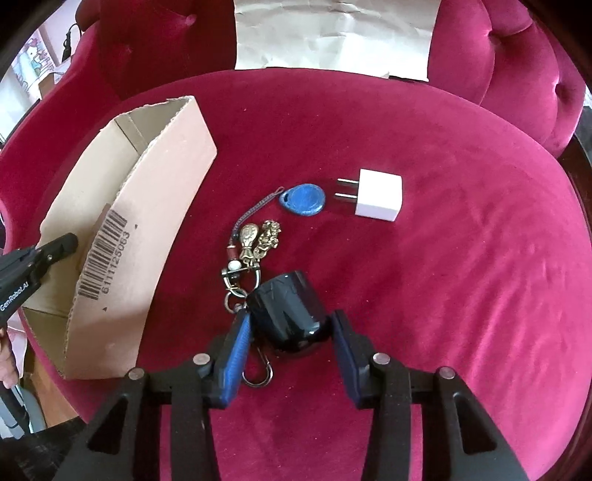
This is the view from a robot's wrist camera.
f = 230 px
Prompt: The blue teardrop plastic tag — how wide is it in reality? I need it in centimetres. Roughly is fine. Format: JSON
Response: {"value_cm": 3}

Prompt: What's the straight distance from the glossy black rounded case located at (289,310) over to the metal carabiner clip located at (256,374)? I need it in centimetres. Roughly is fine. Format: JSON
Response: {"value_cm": 6}

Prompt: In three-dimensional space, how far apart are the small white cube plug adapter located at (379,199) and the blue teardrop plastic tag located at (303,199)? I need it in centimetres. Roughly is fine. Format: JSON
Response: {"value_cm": 5}

